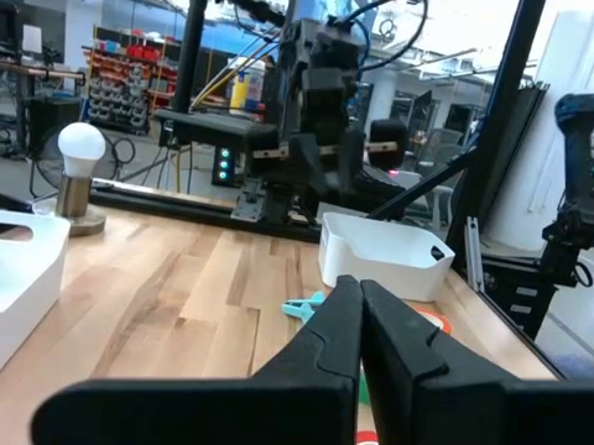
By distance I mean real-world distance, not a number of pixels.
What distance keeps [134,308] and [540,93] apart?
12.771ft

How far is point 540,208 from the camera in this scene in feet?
11.350

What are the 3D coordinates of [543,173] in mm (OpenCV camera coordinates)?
(2198, -436, 3413)

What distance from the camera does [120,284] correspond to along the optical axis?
0.494 meters

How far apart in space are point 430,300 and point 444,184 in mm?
331

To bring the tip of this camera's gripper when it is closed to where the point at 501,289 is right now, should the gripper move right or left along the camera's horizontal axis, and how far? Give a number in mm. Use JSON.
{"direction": "right", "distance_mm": 409}

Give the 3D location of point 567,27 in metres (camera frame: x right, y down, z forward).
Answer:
(2.318, -1.673, 3.271)

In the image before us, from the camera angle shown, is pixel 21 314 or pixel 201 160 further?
pixel 201 160

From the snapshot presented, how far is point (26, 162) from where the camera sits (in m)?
3.617

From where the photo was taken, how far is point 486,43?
13.087 feet

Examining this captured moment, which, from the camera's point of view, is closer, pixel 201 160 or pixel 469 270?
pixel 469 270

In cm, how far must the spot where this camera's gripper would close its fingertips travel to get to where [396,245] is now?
61.8

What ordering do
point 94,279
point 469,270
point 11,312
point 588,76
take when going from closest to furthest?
point 11,312
point 94,279
point 469,270
point 588,76

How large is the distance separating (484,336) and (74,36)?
5.036 meters

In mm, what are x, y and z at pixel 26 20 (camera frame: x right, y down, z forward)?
(-2618, -1965, 4052)

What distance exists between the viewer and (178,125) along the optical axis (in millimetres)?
1133

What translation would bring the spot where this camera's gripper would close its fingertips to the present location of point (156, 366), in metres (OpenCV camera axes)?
(-0.145, 0.111, 0.263)

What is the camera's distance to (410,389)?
0.061 meters

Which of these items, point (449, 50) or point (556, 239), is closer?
point (556, 239)

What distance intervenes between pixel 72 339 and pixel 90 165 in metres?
0.302

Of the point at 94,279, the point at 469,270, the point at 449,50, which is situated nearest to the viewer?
the point at 94,279

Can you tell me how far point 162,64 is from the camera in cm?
414.5

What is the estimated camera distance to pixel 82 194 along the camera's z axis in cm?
61.5

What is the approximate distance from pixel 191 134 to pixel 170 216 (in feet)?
1.519

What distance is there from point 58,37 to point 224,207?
4576 mm

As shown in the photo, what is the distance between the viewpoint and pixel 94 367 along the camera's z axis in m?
0.354

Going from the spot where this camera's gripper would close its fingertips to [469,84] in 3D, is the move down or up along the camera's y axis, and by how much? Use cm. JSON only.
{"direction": "up", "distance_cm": 144.3}
